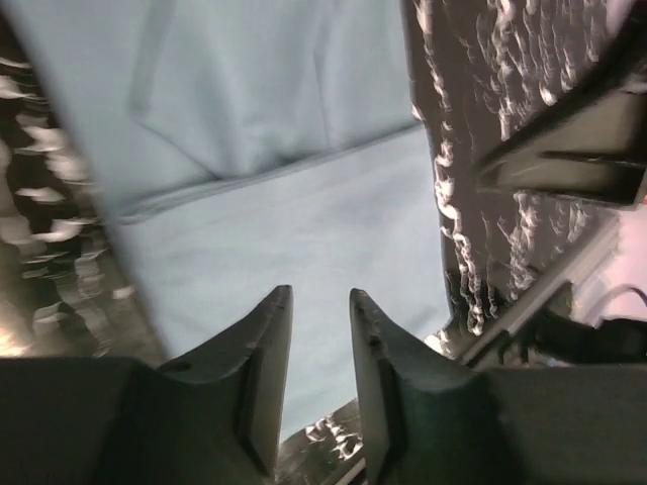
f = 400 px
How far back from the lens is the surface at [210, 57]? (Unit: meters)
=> 0.236 m
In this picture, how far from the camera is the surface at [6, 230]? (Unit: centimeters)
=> 19.5 cm
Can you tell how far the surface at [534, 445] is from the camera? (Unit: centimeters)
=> 3.0 cm
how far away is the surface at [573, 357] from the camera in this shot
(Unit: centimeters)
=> 51.3 cm
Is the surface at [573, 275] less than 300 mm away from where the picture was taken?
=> no
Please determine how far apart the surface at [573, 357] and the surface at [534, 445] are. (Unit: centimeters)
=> 58.9 cm
